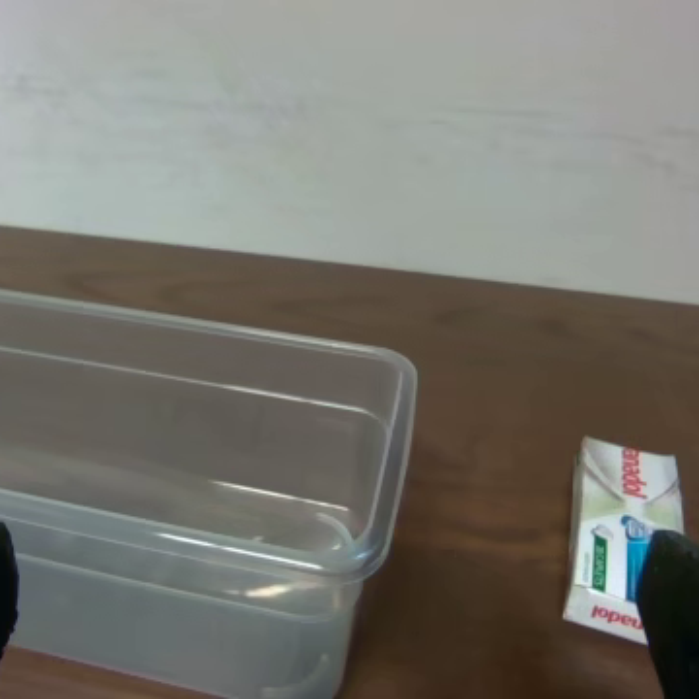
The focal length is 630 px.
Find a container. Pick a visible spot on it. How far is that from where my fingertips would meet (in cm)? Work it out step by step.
Where the fingertips would meet: pixel (324, 578), depth ≈ 9.5 cm
Container: pixel (179, 447), depth ≈ 34.8 cm
Ahead = object depth - fingertip depth = 34.8 - 9.5 = 25.3 cm
Right of the fingertips ≈ -8.1 cm
Down from the fingertips ≈ 2.1 cm
Distance = √(ahead² + right² + down²) = √(25.3² + (-8.1)² + 2.1²) = 26.6 cm
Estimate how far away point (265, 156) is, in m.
0.59
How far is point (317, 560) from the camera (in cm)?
19.2
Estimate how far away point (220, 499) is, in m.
0.34
